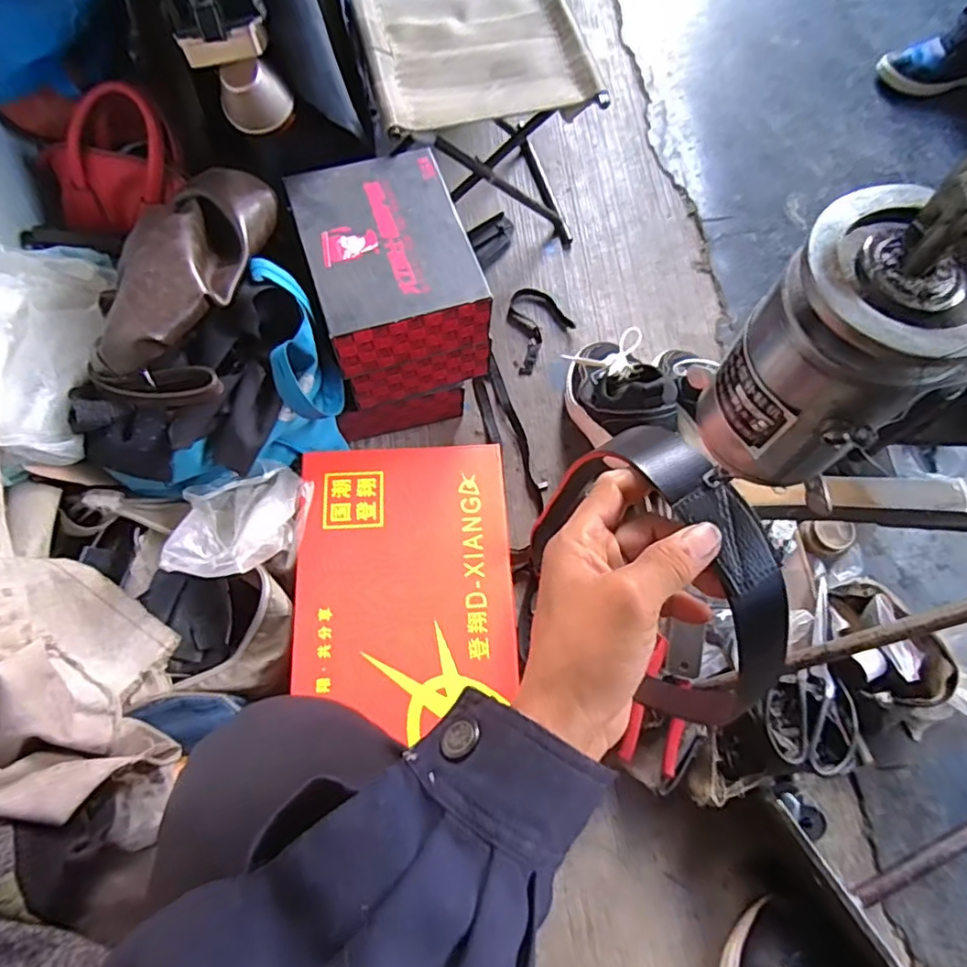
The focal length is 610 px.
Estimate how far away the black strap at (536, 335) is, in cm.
86.1
